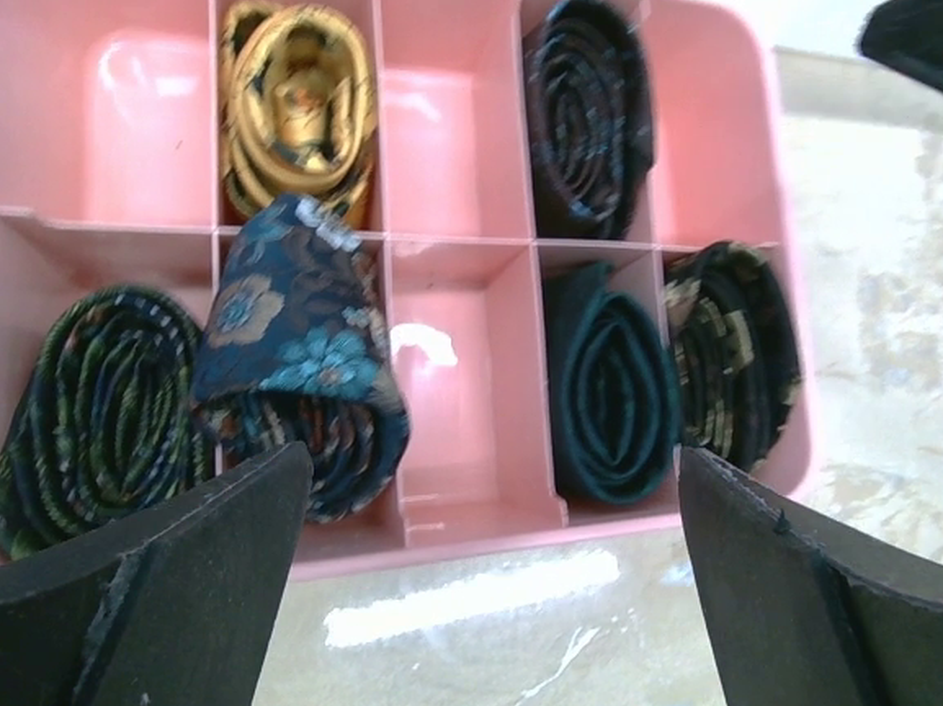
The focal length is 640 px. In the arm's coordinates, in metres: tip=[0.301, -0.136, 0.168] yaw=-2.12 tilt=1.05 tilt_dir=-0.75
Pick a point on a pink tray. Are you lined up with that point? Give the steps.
Pink tray: at (103, 48)
Where the gripper would land if lowered vertically: (393, 465)
Offset right in the picture ~ -0.133 m
Offset up in the picture ~ 0.178 m
Picture right, in the arm's axes = (cos(yaw), sin(yaw)) = (cos(-2.12), sin(-2.12)) = (-0.522, -0.853)
Picture up, in the arm's axes = (-sin(yaw), cos(yaw)) = (0.853, -0.522)
Move = offset right * picture right + offset up * picture up = -0.133 * (-0.522, -0.853) + 0.178 * (0.853, -0.522) = (0.221, 0.021) m
New position = tip + move = (0.301, -0.136) + (0.221, 0.021) = (0.522, -0.115) m
Distance to move = sqrt(0.221**2 + 0.021**2) = 0.222 m
Lined up (within 0.02 m)? 0.222 >= 0.02, so no
